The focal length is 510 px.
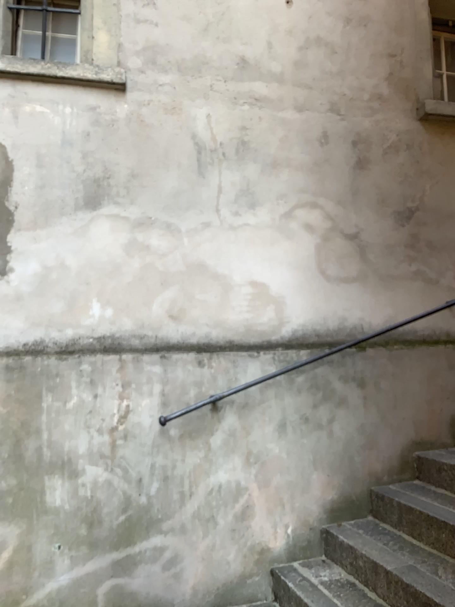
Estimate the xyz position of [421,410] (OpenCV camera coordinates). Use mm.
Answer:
(1146, 642, 3025)

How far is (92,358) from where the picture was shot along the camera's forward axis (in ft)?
8.74

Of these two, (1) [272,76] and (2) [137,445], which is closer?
(2) [137,445]

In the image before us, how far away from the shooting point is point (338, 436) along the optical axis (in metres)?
2.88

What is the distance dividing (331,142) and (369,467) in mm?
2022

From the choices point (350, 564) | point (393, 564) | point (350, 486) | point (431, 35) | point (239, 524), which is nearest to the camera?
point (393, 564)

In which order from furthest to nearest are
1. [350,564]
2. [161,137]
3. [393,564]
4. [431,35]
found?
1. [431,35]
2. [161,137]
3. [350,564]
4. [393,564]

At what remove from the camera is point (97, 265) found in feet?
9.22

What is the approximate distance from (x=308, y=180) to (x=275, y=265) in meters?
0.62

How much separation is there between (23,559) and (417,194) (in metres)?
3.11

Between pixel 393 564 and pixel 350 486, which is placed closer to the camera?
pixel 393 564

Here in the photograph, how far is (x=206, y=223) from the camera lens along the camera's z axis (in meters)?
3.03

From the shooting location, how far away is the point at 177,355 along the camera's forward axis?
2775 mm

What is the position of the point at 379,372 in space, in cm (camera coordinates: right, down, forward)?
(89, 42, 301)

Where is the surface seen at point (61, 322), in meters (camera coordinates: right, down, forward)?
(-0.88, 0.11, 2.69)

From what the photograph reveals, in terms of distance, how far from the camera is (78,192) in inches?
113

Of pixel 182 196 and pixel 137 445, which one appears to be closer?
pixel 137 445

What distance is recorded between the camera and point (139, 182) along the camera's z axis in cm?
296

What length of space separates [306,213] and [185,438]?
1.55 metres

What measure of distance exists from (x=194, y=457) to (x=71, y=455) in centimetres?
62

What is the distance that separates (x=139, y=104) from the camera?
9.93 ft

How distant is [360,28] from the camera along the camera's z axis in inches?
134

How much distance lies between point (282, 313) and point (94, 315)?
107 cm
